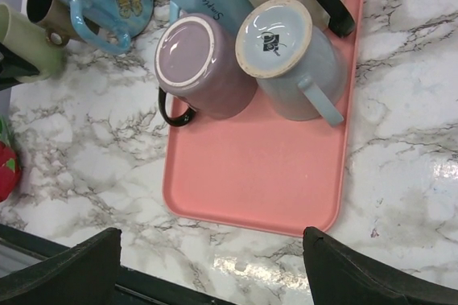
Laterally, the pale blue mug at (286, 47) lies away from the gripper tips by 5.8cm to the right.
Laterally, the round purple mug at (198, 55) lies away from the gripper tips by 1.6cm to the left.
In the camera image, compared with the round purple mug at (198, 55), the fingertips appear lower.
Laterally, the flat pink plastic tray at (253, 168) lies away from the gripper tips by 4.2cm to the right.
